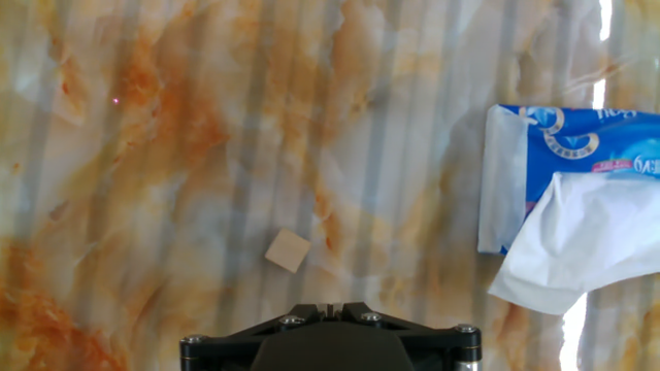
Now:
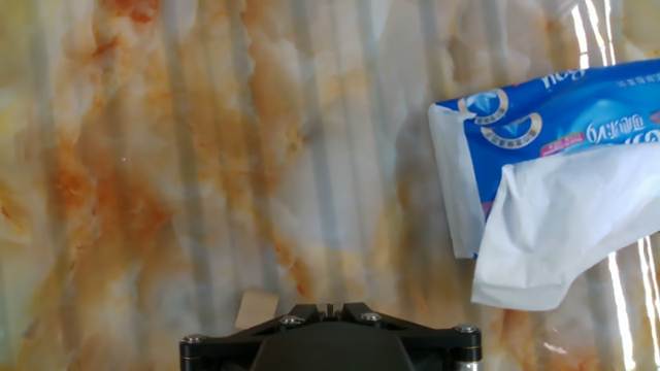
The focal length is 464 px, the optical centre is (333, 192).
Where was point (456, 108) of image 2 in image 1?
[517, 113]
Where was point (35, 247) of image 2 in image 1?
[85, 131]
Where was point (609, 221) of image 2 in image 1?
[634, 246]
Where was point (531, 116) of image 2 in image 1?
[590, 136]
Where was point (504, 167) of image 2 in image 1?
[555, 174]
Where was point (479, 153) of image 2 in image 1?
[535, 155]
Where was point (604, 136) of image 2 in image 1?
[648, 169]
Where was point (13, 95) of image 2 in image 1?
out of view
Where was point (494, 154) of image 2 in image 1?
[550, 158]
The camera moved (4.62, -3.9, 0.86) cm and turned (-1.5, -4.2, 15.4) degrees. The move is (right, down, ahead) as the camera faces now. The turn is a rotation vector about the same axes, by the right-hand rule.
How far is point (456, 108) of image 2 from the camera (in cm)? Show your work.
Match in image 1: (517, 113)
Lens distortion: small
Without the rotation = (517, 113) rotated by (1.5, 4.2, -15.4) degrees = (528, 45)
Disparity in x = 528 - 456 = 72 px
Pixels from centre = 528 - 333 = 195 px
Depth = (focal length * move right - pixels from centre * move ahead) / disparity = (464 * 4.62 - 195 * 0.86) / 72 = (2143.68 - 167.7) / 72 = 1975.98 / 72 = 27.4 cm
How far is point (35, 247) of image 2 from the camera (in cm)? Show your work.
Match in image 1: (85, 131)
Lens distortion: small
Without the rotation = (85, 131) rotated by (1.5, 4.2, -15.4) degrees = (118, 183)
Disparity in x = 118 - 35 = 83 px
Pixels from centre = 118 - 333 = -215 px
Depth = (focal length * move right - pixels from centre * move ahead) / disparity = (464 * 4.62 - (-215) * 0.86) / 83 = (2143.68 - (-184.9)) / 83 = 2328.58 / 83 = 28.1 cm
